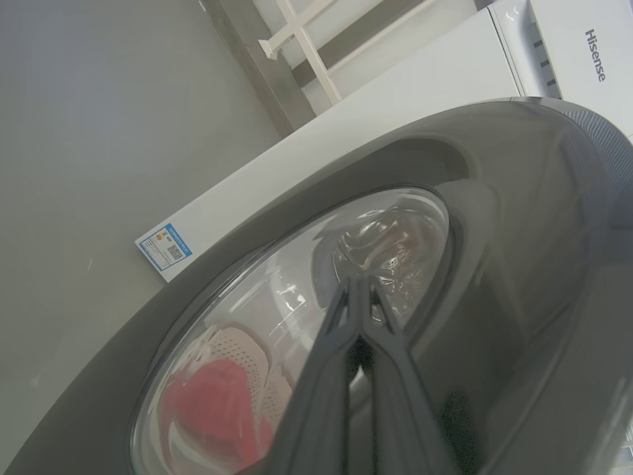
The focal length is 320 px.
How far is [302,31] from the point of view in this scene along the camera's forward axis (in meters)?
1.084

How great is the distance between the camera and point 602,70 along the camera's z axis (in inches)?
11.57

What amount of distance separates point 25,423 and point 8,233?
0.288m

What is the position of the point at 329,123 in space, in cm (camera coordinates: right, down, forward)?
(1.7, -13.7, 39.6)

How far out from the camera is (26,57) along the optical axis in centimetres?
66.9

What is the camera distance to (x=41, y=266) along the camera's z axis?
1.858 feet

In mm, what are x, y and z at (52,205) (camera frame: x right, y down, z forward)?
(-457, -55, 609)

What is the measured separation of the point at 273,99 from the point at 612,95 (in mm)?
1022

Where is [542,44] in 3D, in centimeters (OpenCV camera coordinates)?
(23.3, -20.1, 30.4)

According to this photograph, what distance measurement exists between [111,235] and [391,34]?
1.011 m

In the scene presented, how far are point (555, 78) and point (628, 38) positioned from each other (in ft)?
0.247

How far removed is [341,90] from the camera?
1.192 metres

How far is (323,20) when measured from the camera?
109.1cm

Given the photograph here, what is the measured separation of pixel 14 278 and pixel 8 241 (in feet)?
0.197

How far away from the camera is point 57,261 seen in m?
0.590

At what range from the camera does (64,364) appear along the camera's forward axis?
0.534 m

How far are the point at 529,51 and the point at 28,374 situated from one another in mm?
774

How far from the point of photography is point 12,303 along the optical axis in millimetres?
514
